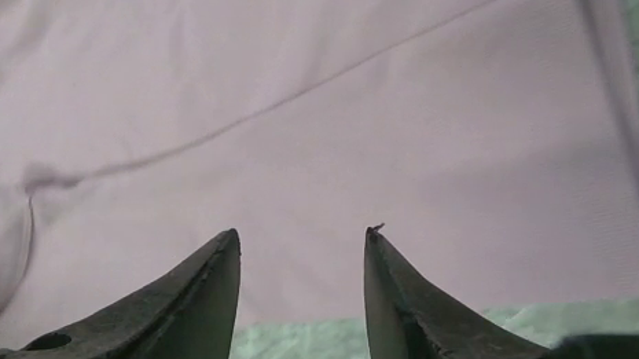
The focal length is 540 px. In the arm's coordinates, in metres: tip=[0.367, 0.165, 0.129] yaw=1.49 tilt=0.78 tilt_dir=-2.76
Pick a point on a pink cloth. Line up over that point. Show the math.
Pink cloth: at (294, 50)
Going straight down, the gripper lands at: (410, 174)
Error right in the image ≈ -0.059 m
Error up in the image ≈ 0.057 m
Image right, in the arm's axes = (cos(yaw), sin(yaw)) = (cos(1.49), sin(1.49)) = (0.081, 0.997)
Image up, in the arm's axes = (-sin(yaw), cos(yaw)) = (-0.997, 0.081)
Move = error right · image right + error up · image up = -0.059 · (0.081, 0.997) + 0.057 · (-0.997, 0.081) = (-0.062, -0.054) m
New position = tip + move = (0.367, 0.165) + (-0.062, -0.054) = (0.305, 0.111) m
Distance to move = √((-0.062)² + (-0.054)²) = 0.082 m
Already lined up (within 0.02 m)? 0.082 ≥ 0.02, so no
